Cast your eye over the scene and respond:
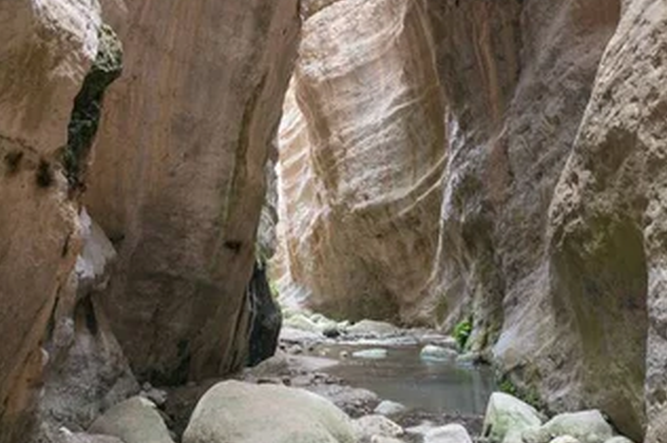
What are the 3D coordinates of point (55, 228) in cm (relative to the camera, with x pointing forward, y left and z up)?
(520, 175, -5)

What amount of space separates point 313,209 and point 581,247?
2432cm

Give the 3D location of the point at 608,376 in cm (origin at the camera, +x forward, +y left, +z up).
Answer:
(745, -231, -130)

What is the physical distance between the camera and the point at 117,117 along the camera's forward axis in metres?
8.81

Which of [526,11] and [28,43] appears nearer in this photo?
[28,43]

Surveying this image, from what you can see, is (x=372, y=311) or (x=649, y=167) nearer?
(x=649, y=167)

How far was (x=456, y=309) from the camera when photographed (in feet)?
61.5

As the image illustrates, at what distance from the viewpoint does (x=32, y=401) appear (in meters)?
5.66

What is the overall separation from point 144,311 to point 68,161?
439cm

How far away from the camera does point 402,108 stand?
2489 centimetres

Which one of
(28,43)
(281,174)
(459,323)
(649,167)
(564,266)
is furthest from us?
(281,174)

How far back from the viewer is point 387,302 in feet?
84.6

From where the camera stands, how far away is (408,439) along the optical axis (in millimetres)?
7814

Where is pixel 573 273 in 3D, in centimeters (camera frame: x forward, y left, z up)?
(824, -224, -48)

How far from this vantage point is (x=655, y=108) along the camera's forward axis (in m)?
6.35

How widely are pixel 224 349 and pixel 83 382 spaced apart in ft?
14.2

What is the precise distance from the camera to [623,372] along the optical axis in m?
7.16

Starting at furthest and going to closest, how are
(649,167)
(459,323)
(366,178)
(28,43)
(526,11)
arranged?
1. (366,178)
2. (459,323)
3. (526,11)
4. (649,167)
5. (28,43)

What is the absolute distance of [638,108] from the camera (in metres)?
6.61

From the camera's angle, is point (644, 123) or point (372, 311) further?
point (372, 311)

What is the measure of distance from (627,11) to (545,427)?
142 inches

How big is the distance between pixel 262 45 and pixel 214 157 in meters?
1.57

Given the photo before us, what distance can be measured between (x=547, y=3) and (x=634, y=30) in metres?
5.59
